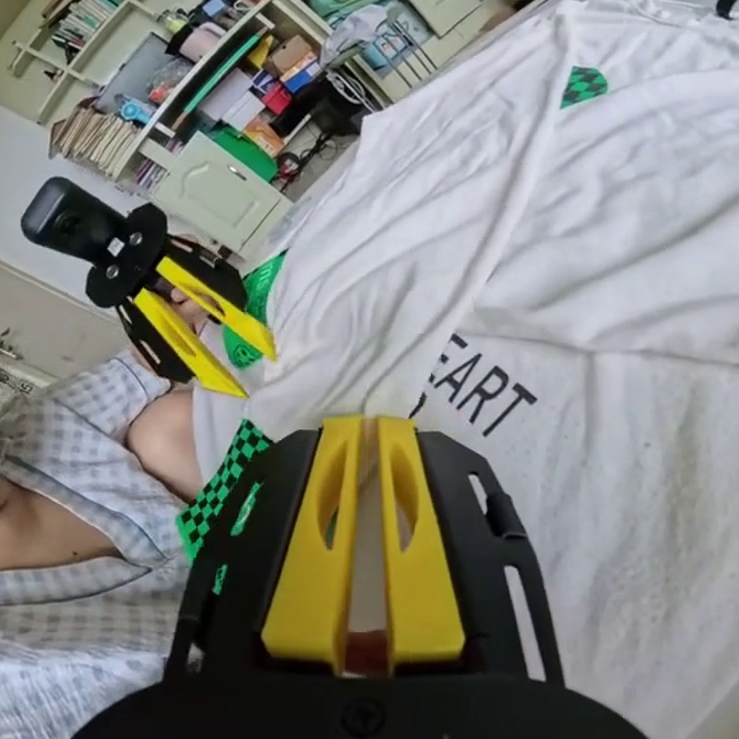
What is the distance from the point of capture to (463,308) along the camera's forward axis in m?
0.198

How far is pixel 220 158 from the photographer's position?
174.3cm

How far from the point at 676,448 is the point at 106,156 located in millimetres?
2283

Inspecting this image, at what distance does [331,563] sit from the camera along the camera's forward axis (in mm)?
69

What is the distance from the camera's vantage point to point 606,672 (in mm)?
84

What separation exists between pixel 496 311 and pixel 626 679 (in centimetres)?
17.0

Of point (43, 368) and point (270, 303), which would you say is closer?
point (270, 303)

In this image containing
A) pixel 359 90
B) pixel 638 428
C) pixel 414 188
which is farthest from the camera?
pixel 359 90

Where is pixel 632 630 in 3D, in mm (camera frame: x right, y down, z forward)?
(90, 84, 87)

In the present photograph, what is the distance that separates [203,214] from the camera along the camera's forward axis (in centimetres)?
186.6

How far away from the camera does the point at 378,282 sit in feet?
0.795

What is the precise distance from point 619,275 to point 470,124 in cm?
23.7

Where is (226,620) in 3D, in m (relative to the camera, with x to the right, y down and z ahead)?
(-0.027, 0.045, 0.055)

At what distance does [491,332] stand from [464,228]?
76mm

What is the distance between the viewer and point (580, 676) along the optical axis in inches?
3.51

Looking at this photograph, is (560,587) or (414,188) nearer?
(560,587)

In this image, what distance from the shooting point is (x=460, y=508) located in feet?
0.265

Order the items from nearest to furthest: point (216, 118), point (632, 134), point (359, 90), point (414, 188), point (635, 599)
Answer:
point (635, 599)
point (632, 134)
point (414, 188)
point (359, 90)
point (216, 118)

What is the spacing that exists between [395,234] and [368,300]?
0.054m

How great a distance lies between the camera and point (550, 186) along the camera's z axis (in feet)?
0.654

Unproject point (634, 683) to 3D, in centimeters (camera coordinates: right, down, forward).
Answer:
(8.9, 9.9, 7.6)

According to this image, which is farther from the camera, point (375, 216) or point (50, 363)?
point (50, 363)

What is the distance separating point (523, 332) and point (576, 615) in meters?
0.126
